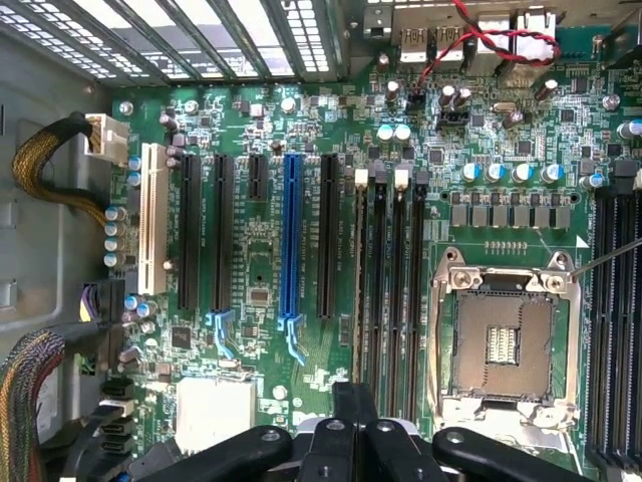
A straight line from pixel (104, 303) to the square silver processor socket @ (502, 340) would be 9 in long.
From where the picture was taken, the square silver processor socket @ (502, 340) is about 8 in away.
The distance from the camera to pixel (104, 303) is 9 in.
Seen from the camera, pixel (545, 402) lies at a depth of 8 in.
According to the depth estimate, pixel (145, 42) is 7 in from the camera.
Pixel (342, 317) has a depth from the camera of 9 in.
